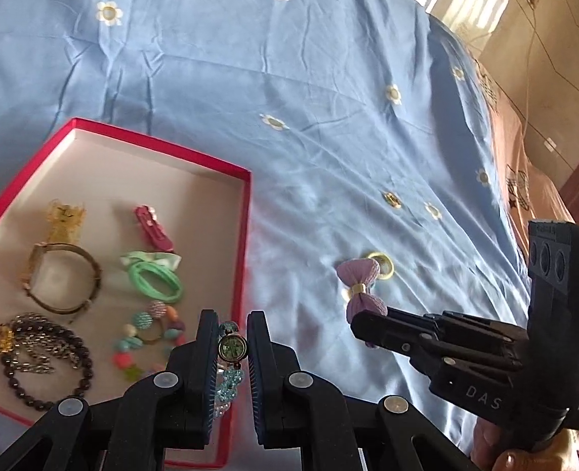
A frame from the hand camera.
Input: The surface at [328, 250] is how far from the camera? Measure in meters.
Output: 0.342
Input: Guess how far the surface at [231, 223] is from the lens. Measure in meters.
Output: 0.304
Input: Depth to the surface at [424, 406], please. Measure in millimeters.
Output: 241
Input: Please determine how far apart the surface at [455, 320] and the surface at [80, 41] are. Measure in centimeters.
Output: 56.0
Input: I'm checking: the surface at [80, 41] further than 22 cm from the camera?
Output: Yes
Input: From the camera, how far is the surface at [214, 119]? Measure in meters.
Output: 0.410
